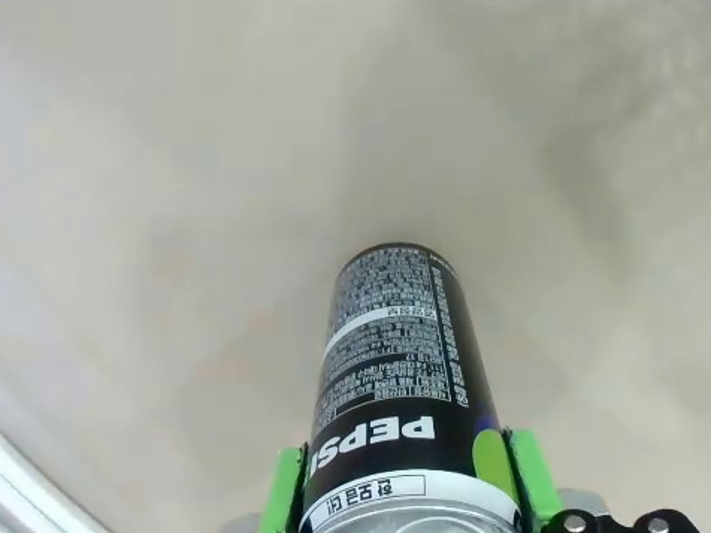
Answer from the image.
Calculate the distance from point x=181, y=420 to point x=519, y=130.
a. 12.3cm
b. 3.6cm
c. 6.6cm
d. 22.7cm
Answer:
d.
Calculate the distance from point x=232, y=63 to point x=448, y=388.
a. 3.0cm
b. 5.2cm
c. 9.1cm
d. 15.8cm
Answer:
d.
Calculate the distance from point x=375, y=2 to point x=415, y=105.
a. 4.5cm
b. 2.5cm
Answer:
a.
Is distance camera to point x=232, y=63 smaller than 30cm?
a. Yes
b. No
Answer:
a.
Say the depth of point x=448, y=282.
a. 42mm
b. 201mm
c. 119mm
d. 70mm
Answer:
b.
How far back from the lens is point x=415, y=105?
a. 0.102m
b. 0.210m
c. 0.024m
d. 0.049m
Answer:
b.
